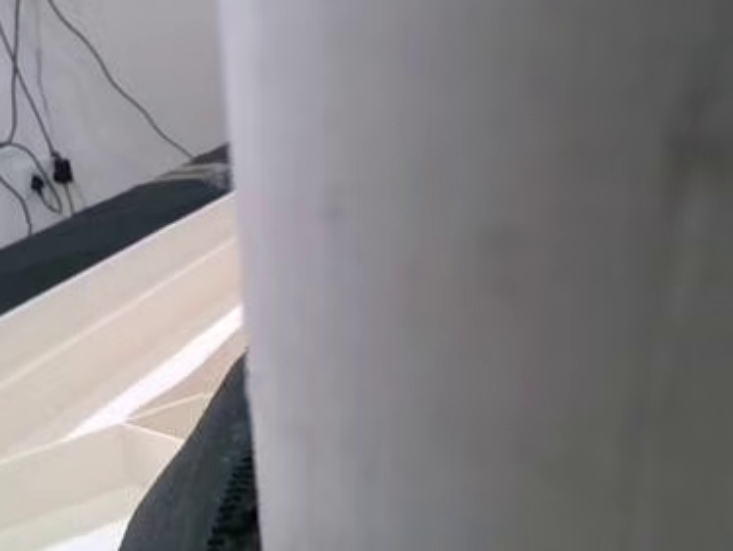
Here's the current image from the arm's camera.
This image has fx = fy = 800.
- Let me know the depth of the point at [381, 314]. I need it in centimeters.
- 5.1 centimeters from the camera.
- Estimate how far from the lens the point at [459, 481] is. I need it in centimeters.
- About 5.4 centimeters from the camera.
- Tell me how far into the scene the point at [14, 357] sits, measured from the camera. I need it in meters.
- I'd estimate 0.389 meters.
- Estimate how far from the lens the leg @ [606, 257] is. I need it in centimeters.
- Roughly 4.6 centimeters.
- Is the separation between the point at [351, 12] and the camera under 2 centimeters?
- No
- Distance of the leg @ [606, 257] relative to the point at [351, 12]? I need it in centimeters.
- Straight line: 2.0 centimeters.
